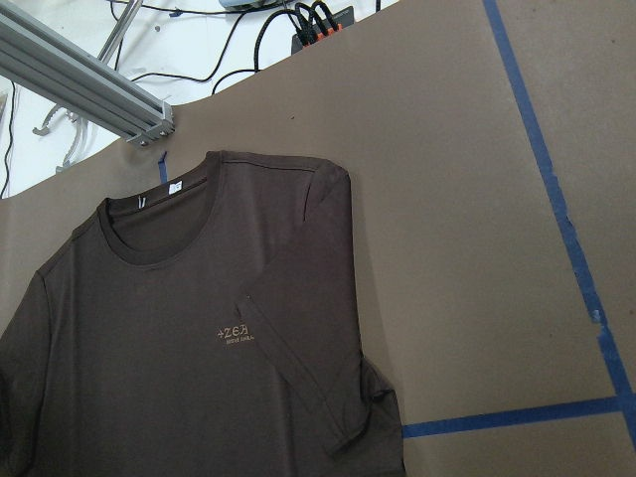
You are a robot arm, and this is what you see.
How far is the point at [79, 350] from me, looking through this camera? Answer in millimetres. about 558 millimetres
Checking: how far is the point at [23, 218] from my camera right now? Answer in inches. about 26.8 inches
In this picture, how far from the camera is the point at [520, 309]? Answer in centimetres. about 35.2 centimetres
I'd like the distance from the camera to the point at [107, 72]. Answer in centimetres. about 47.7 centimetres
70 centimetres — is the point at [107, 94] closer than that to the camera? yes
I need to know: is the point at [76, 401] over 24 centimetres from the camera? yes
